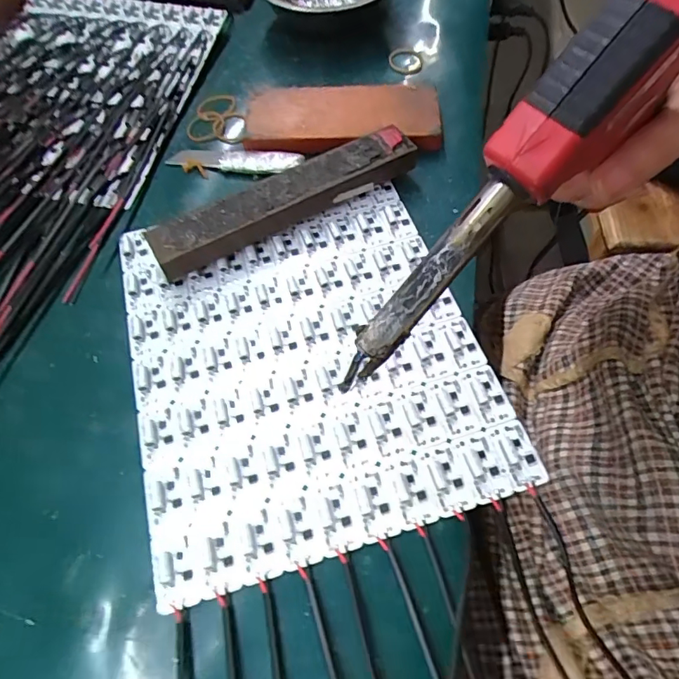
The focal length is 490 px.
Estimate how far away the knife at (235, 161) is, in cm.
38.0
